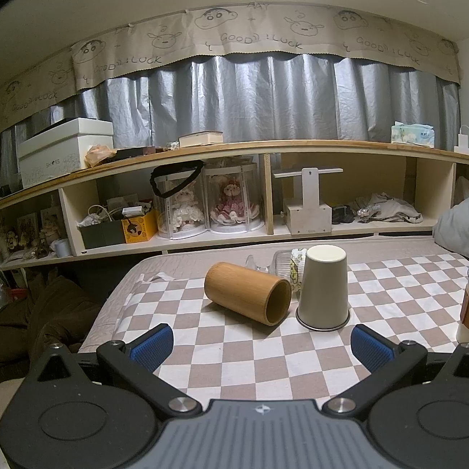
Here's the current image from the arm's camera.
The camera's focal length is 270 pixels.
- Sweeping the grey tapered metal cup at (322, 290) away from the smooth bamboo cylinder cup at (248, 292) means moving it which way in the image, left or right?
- right
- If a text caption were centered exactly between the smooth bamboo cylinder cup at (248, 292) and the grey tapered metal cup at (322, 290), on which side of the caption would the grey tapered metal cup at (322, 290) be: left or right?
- right
